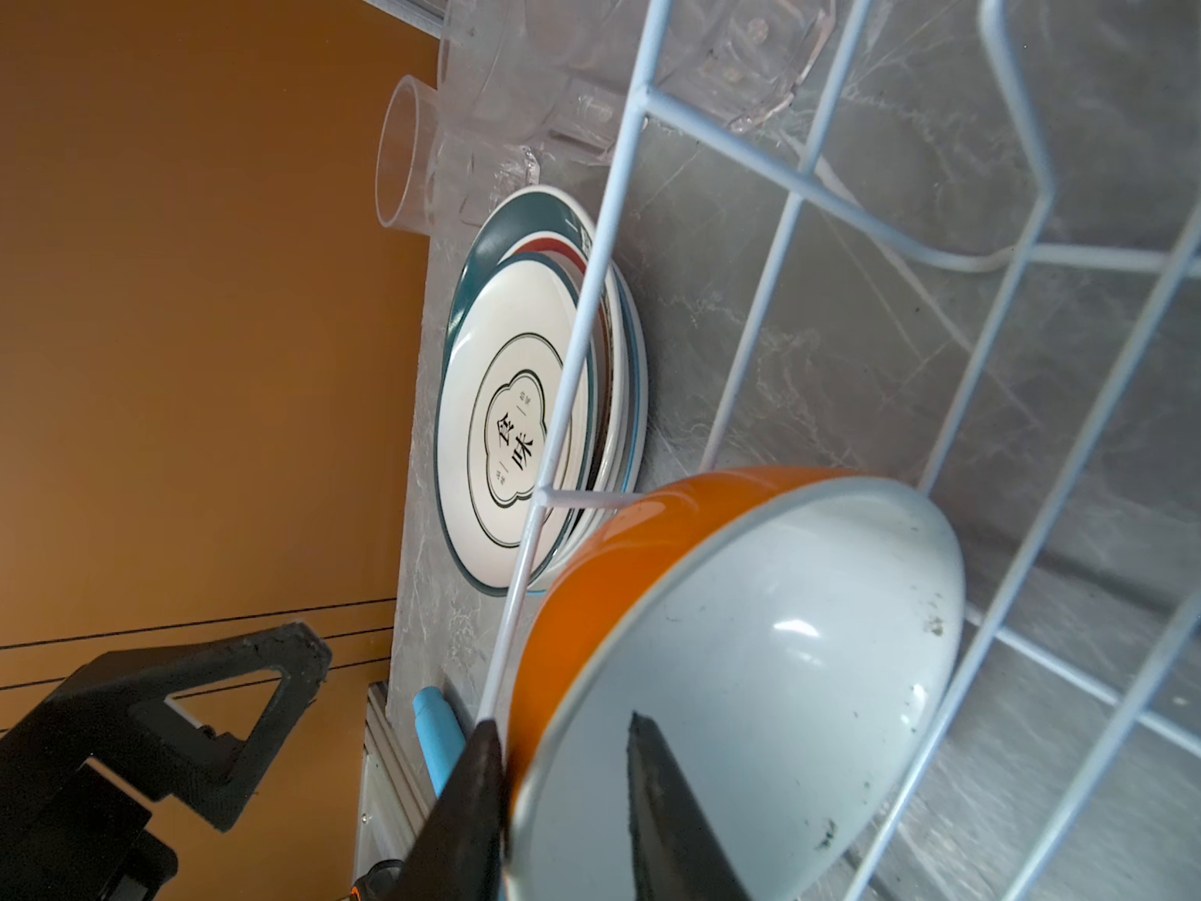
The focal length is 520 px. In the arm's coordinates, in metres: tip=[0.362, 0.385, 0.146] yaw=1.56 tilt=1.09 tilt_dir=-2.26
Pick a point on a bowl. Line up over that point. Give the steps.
Bowl: pixel (796, 660)
Spot straight below the gripper: (797, 672)
Error right in the image ~ -0.001 m
Error up in the image ~ 0.002 m
Image right, in the arm's axes = (cos(yaw), sin(yaw)) = (cos(1.56), sin(1.56)) = (0.011, 1.000)
Image up, in the arm's axes = (-sin(yaw), cos(yaw)) = (-1.000, 0.011)
Move = error right * image right + error up * image up = -0.001 * (0.011, 1.000) + 0.002 * (-1.000, 0.011) = (-0.002, -0.001) m
Target = tip + move = (0.362, 0.385) + (-0.002, -0.001) = (0.360, 0.384) m
Distance to move = sqrt((-0.002)**2 + (-0.001)**2) = 0.002 m
Lined up already (within 0.02 m)? 0.002 < 0.02, so yes
